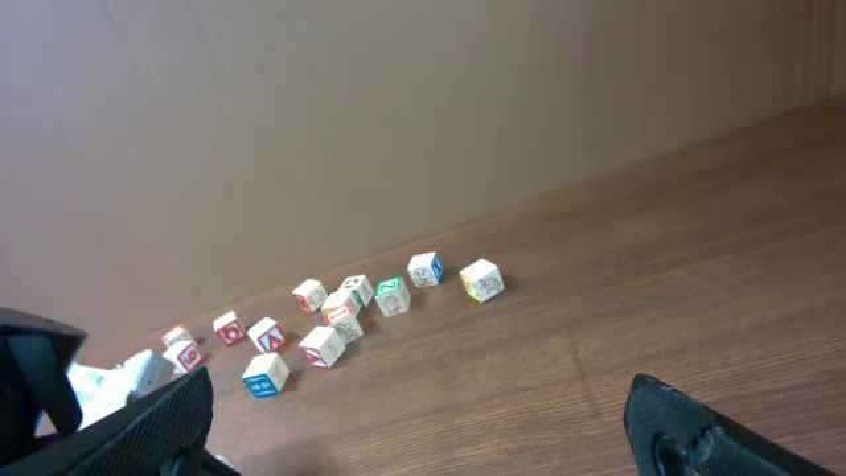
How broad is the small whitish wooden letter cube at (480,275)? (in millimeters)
Just about 40 mm.
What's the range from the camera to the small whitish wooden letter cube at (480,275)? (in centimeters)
I'd estimate 44.4 cm.
